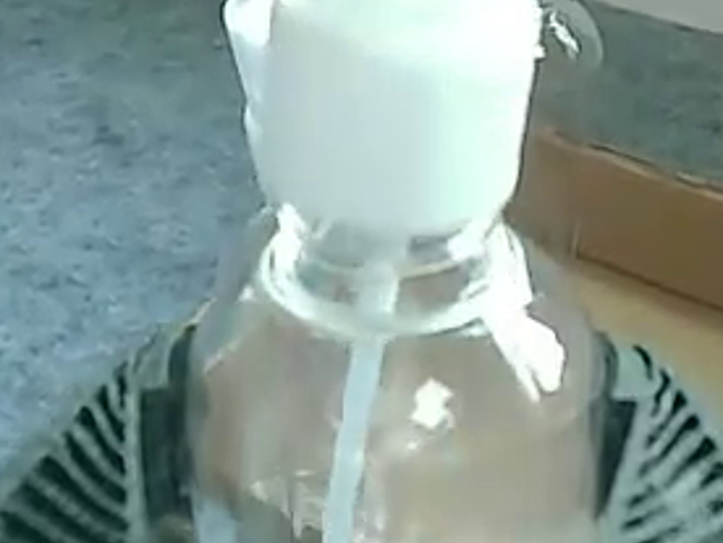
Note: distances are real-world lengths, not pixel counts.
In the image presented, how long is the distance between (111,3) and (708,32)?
0.818ft

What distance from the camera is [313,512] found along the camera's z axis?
10.9 centimetres

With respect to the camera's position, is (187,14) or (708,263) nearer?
(708,263)

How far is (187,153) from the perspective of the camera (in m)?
0.410

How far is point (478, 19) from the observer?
8.6 centimetres

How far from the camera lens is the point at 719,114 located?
1.423 feet

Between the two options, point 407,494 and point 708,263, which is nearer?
point 407,494

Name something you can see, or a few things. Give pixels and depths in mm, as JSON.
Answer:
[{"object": "spray-topped bottle", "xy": [386, 295], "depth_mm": 101}]

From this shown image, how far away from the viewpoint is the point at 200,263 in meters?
0.367

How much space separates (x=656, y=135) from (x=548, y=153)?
0.101 metres

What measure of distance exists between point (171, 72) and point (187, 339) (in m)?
0.344

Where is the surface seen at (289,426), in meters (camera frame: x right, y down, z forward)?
(-0.006, 0.014, 0.108)

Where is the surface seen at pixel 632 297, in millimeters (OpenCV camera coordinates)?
(82, 8, 355)

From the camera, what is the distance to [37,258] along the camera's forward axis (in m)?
0.368

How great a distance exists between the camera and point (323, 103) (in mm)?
90

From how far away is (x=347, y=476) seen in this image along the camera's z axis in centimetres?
10.6

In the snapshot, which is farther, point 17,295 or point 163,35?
point 163,35
